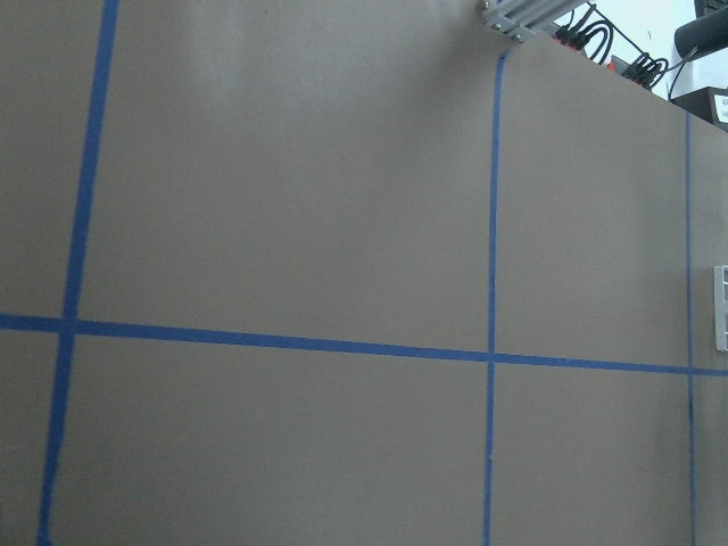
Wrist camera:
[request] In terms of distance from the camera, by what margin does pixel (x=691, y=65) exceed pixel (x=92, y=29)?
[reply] 64.0cm
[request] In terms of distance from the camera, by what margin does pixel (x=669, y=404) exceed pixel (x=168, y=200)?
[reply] 32.2cm
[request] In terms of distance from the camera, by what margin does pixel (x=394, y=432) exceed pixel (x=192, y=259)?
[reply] 8.2cm
